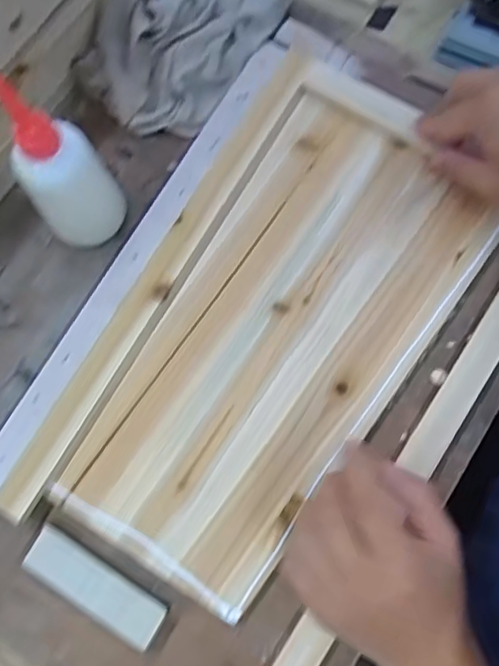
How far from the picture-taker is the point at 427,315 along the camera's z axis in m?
0.452

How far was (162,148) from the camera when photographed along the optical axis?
1.738 ft

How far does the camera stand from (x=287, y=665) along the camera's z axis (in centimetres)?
39.7

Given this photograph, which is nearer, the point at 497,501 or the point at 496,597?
the point at 496,597

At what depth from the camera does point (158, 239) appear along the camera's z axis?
1.577 feet

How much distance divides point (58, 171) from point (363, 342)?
255 millimetres

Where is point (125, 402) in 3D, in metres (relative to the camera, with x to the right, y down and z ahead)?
(-0.097, 0.056, 0.460)

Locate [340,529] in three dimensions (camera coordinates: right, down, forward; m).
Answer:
(0.052, 0.112, 0.317)

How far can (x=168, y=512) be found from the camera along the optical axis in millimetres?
429

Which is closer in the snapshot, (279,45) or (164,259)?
(164,259)

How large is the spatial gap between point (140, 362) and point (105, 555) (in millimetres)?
149

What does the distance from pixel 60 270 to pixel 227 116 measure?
19.3 centimetres

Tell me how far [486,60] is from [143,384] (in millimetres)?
419

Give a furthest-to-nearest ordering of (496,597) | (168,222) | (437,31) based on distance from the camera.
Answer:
(437,31), (168,222), (496,597)

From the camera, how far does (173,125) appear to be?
0.527 meters

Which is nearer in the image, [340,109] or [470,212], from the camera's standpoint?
[470,212]

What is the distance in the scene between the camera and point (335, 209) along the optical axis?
48.2cm

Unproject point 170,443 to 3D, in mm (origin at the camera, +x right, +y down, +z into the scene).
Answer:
(-62, 87, 449)

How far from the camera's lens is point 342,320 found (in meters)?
0.460

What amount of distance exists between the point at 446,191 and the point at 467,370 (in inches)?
5.66

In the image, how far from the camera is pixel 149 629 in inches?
15.49

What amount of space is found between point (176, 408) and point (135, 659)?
0.184m

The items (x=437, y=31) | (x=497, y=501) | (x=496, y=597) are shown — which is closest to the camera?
(x=496, y=597)
